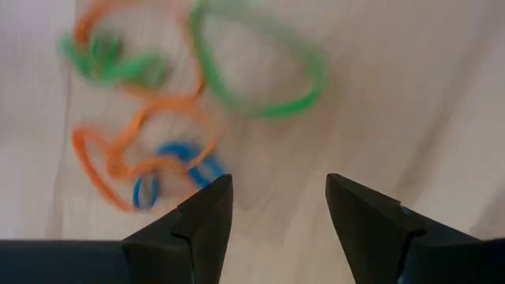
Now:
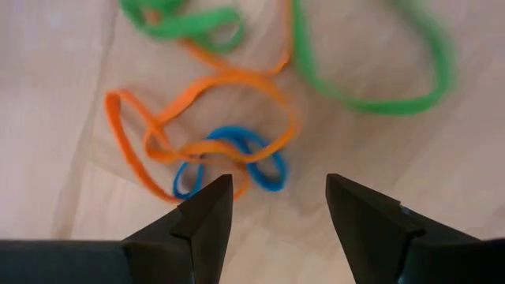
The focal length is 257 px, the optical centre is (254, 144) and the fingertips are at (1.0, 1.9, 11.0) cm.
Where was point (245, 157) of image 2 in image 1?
[187, 165]
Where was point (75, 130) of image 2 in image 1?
[51, 165]
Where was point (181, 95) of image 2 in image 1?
[129, 124]
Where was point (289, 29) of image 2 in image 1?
[199, 61]
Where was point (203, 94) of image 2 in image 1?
[145, 121]
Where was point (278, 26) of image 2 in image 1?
[190, 60]
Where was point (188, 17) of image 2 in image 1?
[124, 63]
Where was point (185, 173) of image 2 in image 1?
[142, 186]
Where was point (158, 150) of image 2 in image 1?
[118, 171]
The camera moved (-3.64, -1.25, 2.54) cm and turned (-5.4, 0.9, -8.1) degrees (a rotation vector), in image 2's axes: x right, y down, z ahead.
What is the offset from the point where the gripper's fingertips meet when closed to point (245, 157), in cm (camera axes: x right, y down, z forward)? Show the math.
Match in image 1: (187, 165)
Lens distortion: small
Without the rotation = (187, 165) rotated by (5.4, -0.9, 8.1) degrees = (182, 131)
Shift in x = 182 - 245 = -63 px
Pixels from centre = 182 - 254 = -72 px
Depth = (focal length * move right - pixels from centre * move ahead) / shift = (257 * (-3.64) - (-72) * 2.54) / (-63) = (-935.48 - (-182.88)) / (-63) = -752.6 / (-63) = 11.9 cm
Right of the camera = (x - centre x) * depth / focal length = (245 - 254) * 11.9 / 257 = -0.4 cm
Down from the camera = (y - centre y) * depth / focal length = (157 - 144) * 11.9 / 257 = 0.6 cm
Offset = (right, down, depth) - fingertips = (-0.4, 0.6, 11.9) - (1.0, 1.9, 11.0) = (-1.4, -1.3, 0.9) cm
Between the fingers? maybe
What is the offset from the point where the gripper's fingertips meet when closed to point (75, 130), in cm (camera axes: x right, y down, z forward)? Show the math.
Match in image 1: (51, 165)
Lens distortion: small
Without the rotation = (51, 165) rotated by (5.4, -0.9, 8.1) degrees = (45, 111)
Shift in x = 45 - 75 = -30 px
Pixels from centre = 45 - 254 = -209 px
Depth = (focal length * move right - pixels from centre * move ahead) / shift = (257 * (-3.64) - (-209) * 2.54) / (-30) = (-935.48 - (-530.86)) / (-30) = -404.62 / (-30) = 13.5 cm
Right of the camera ~ -9.6 cm
Down from the camera ~ -0.7 cm
Offset = (right, down, depth) - fingertips = (-9.6, -0.7, 13.5) - (1.0, 1.9, 11.0) = (-10.6, -2.6, 2.5) cm
Between the fingers? no
